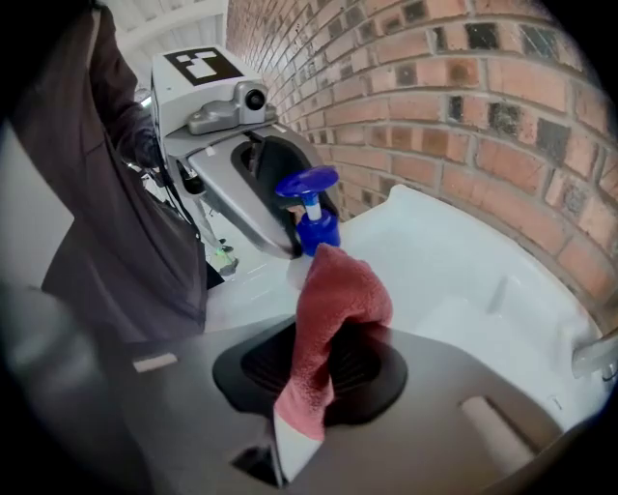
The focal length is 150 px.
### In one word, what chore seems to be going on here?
Cleaning

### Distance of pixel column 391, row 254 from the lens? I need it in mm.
234 millimetres

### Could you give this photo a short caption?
Gripper with red cloth above a sink

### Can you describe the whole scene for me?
A gripper holds a reddish-pink cloth over a white basin set against a brick wall. Behind the cloth are a blue pump top and another grey and white device with a camera and a black-and-white square marker. A person in dark clothing stands on the left.

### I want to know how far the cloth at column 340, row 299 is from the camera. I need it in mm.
76 millimetres

